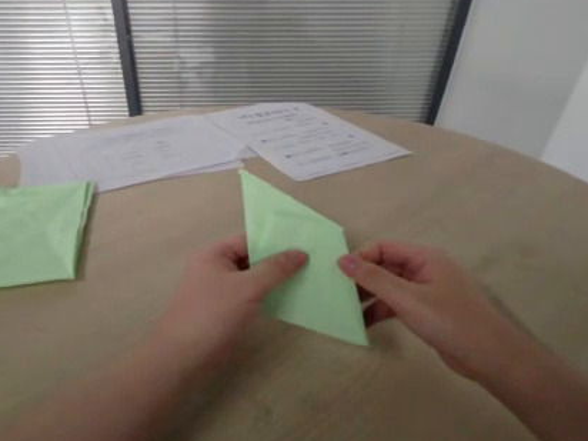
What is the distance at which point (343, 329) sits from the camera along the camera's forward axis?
0.367 metres

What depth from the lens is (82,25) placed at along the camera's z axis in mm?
3300

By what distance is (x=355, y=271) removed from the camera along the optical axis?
357 millimetres

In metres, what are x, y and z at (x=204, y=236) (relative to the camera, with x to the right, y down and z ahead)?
(-0.105, 0.022, 0.541)

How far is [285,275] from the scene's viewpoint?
1.175 ft

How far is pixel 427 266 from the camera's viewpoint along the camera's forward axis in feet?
1.155

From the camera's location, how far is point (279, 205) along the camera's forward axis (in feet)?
1.224

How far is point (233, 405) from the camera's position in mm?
366

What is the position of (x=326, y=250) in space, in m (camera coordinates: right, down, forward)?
(0.023, 0.027, 0.370)

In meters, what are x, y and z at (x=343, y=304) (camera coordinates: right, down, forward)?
(0.033, 0.075, 0.367)

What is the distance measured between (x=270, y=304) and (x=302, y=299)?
0.082ft

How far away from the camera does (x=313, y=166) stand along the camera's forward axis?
2.152 ft

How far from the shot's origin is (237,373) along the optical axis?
1.258 ft
